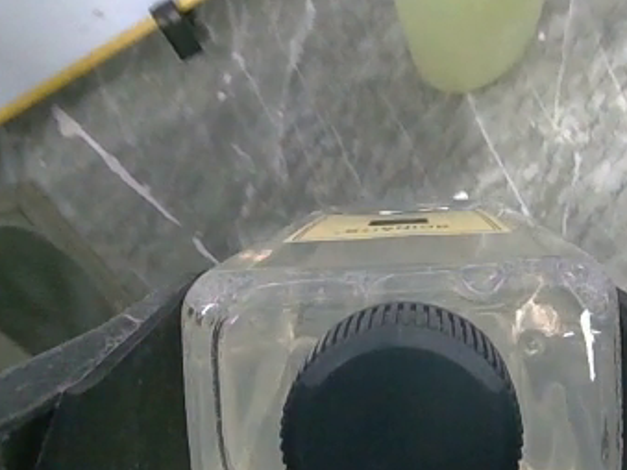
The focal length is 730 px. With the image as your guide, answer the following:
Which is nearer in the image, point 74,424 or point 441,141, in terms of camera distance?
point 74,424

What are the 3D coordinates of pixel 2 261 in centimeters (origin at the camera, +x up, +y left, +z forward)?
(-0.9, 10.7, 27.0)

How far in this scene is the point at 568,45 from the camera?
14.63 inches

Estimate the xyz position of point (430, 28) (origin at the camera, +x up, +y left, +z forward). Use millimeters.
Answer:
(84, -47, 287)

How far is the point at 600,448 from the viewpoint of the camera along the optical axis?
112 mm

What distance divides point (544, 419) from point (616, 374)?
14 millimetres

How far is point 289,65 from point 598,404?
1.059 feet

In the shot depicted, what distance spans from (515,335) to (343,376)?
0.099ft

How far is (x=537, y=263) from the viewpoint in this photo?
0.372 feet

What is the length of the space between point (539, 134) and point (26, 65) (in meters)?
0.27

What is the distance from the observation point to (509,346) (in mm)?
113

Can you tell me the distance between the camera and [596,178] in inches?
14.49

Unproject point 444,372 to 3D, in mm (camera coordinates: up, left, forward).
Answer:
(-19, -18, 99)

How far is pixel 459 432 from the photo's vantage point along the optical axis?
9.9 cm

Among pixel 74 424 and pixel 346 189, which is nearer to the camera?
pixel 74 424

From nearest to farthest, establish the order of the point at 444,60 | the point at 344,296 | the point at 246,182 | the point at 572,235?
the point at 344,296, the point at 444,60, the point at 572,235, the point at 246,182

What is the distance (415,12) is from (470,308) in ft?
0.65

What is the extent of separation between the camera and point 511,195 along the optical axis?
0.38 m

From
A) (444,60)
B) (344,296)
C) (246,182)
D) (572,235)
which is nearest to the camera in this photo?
(344,296)

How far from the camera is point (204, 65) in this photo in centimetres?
41.6

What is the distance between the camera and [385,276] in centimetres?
11.5
